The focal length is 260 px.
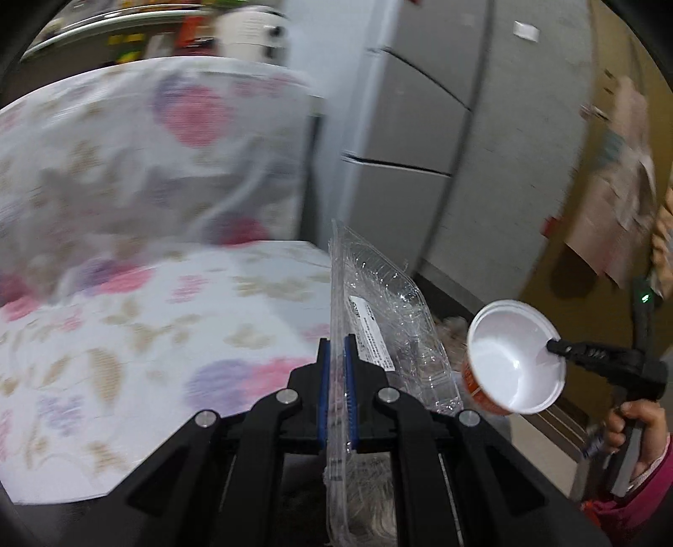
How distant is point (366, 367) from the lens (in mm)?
93

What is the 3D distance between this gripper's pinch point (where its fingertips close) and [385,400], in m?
0.059

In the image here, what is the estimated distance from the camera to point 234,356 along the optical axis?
0.244 meters

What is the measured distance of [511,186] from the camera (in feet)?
2.420

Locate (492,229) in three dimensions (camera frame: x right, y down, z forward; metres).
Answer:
(0.599, -0.206, 0.849)

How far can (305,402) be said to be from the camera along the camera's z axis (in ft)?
0.251

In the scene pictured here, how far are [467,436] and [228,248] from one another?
1.491ft

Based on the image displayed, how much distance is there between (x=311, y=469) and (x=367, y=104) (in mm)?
600

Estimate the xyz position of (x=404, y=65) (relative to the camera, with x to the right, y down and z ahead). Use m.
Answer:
(0.152, -0.485, 0.407)

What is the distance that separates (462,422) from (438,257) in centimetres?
108.8

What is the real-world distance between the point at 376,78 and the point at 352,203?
29.5 cm

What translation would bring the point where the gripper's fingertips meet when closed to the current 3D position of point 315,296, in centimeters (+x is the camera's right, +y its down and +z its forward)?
(-2.7, -1.8, 21.7)

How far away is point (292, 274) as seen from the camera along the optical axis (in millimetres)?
385

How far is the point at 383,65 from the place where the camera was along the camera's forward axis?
0.383 m

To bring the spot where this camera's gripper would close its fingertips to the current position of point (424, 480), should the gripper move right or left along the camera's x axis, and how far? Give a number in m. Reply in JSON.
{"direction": "right", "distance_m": 0.020}

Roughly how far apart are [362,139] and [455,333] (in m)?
0.753

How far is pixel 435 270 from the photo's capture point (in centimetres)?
108.7

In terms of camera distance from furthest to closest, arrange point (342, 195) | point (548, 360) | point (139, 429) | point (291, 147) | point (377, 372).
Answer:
point (342, 195) → point (291, 147) → point (548, 360) → point (139, 429) → point (377, 372)

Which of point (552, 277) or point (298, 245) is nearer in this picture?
point (298, 245)

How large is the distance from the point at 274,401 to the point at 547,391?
297 mm

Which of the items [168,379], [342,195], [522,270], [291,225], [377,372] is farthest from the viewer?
[522,270]

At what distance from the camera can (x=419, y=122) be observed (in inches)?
21.72

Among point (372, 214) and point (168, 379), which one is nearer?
point (168, 379)

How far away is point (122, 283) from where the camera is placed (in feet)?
0.950

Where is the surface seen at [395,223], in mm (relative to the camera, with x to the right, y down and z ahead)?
(179, -181, 749)

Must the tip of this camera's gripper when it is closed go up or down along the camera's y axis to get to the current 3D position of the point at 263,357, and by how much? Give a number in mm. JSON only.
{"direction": "down", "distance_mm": 41}

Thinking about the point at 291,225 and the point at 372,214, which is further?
the point at 372,214
